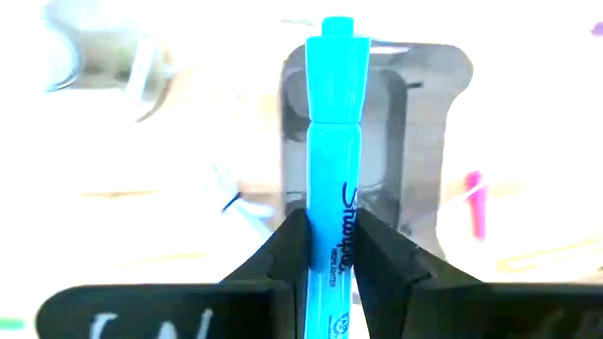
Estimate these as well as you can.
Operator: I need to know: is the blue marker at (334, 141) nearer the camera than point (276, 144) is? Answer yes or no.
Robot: yes
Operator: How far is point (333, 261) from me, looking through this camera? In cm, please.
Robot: 9.4
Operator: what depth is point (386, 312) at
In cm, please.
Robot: 7.0
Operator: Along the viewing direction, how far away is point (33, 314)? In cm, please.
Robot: 28.4
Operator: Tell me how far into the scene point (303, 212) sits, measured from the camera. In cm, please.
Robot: 10.3
